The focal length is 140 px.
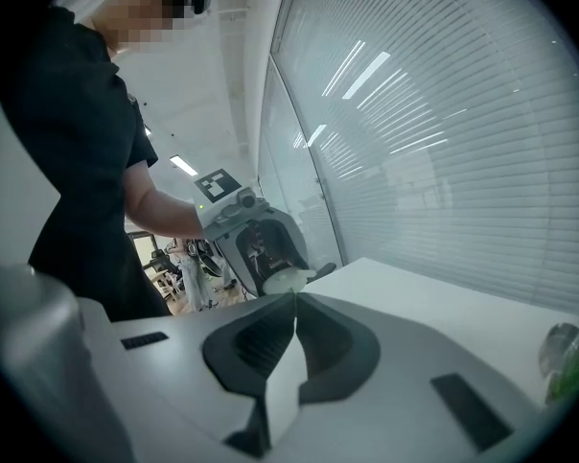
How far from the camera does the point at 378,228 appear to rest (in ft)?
1.77

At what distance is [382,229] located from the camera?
516mm

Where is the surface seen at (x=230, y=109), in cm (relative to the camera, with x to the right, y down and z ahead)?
(-135.1, -268.1, 247.7)

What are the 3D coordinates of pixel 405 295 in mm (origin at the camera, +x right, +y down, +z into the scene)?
(298, 172, 297)

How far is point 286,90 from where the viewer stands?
30.89 inches

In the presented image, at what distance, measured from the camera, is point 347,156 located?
1.834ft

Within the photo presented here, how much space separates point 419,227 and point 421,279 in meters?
0.16

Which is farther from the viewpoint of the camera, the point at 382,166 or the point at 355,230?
the point at 355,230

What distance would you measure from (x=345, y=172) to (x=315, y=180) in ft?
1.04

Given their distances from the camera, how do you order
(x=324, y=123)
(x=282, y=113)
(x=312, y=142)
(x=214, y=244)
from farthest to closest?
(x=282, y=113), (x=312, y=142), (x=324, y=123), (x=214, y=244)

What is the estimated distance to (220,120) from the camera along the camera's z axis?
105.50 inches

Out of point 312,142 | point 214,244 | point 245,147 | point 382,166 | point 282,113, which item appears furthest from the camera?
point 245,147

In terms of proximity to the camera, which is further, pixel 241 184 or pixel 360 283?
pixel 360 283

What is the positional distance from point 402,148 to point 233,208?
48.2cm

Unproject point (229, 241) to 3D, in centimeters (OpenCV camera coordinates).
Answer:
(-7.7, 1.3, 18.0)

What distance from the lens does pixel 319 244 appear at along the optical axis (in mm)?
1233

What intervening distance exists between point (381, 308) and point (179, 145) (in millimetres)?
4601

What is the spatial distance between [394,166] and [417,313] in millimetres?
422

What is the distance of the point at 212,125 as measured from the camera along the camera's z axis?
2703 mm

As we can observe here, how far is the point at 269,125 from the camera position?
1.47 meters

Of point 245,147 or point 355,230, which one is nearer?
point 355,230

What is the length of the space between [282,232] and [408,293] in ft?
1.22

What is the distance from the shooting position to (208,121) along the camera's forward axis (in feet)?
8.31
